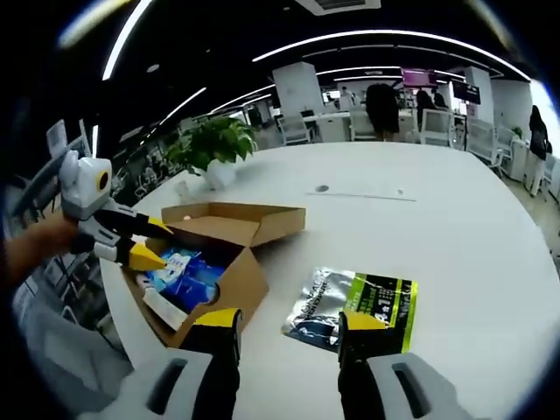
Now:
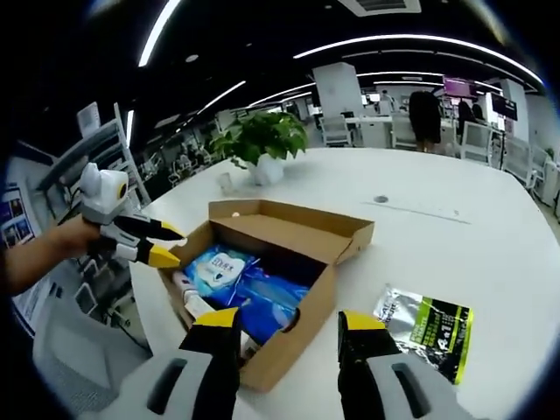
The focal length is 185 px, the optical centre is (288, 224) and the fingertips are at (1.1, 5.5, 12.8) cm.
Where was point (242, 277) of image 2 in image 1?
[186, 269]
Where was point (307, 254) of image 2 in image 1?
[232, 241]
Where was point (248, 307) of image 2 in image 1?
[190, 293]
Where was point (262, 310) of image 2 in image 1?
[199, 293]
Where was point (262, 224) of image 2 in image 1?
[206, 223]
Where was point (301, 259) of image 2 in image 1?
[229, 246]
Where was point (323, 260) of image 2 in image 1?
[242, 243]
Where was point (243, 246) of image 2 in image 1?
[190, 244]
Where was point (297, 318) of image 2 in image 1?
[218, 294]
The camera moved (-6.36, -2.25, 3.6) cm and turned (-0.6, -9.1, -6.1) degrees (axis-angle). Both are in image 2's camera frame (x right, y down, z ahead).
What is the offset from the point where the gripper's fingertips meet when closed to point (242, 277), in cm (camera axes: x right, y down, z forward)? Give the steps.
Match in image 1: (186, 269)
Lens distortion: too large to triangulate
Depth by eye ≈ 26.2 cm
Right of the camera ≈ -6.9 cm
Down from the camera ≈ 7.8 cm
From the fingertips = (right, down, depth) − fingertips = (-6.9, 7.8, 26.2) − (1.1, 5.5, 12.8) = (-8.0, 2.3, 13.4) cm
Between the fingers? no
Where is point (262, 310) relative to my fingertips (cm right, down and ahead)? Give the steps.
Match in image 1: (199, 293)
Lens distortion: too large to triangulate
Depth by eye ≈ 20.2 cm
Right of the camera ≈ -3.1 cm
Down from the camera ≈ 10.2 cm
From the fingertips = (right, down, depth) − fingertips = (-3.1, 10.2, 20.2) − (1.1, 5.5, 12.8) = (-4.2, 4.7, 7.4) cm
Between the fingers? no
